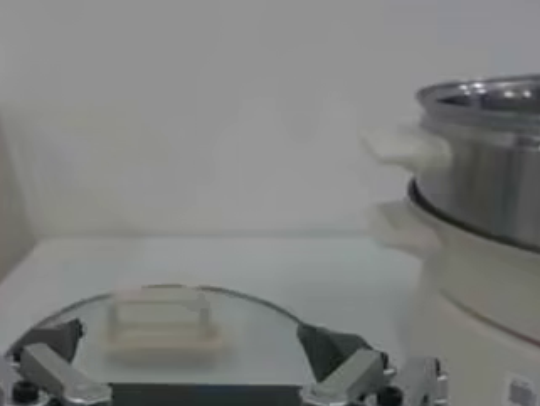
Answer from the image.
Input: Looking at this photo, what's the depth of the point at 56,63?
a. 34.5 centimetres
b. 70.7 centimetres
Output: b.
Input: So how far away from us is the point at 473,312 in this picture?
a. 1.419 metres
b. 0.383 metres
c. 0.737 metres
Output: b.
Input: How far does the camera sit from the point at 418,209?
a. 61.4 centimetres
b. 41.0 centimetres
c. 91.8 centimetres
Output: b.
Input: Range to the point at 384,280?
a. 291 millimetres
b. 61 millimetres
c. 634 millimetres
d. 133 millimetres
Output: c.
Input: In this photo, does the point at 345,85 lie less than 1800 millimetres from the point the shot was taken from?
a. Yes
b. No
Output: a.
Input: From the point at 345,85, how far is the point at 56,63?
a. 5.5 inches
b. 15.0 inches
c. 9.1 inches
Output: b.
